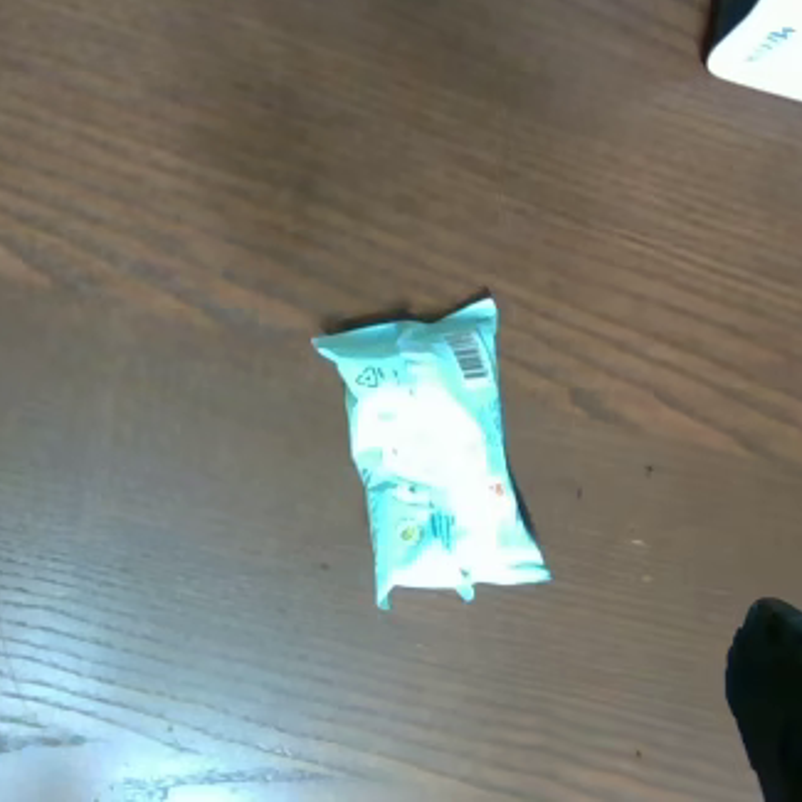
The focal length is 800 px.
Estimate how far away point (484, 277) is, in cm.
37.6
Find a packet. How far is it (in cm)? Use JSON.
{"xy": [418, 368], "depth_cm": 33.4}
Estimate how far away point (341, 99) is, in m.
0.369
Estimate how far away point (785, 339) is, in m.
0.403
